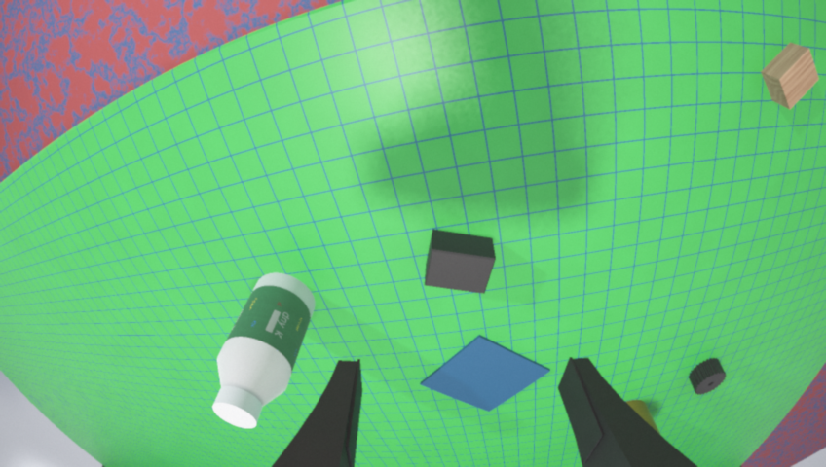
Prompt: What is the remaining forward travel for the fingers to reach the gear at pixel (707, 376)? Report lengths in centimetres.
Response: 11.7 centimetres from the fingertips.

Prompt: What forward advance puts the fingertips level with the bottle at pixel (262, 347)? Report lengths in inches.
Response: 3.3 inches or so.

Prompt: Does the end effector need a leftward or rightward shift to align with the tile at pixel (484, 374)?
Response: It's right for the tile at pixel (484, 374).

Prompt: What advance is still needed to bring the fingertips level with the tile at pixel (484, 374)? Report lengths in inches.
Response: 6.0 inches in the pointing direction.

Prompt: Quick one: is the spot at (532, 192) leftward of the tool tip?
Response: no

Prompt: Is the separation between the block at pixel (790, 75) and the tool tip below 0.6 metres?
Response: yes

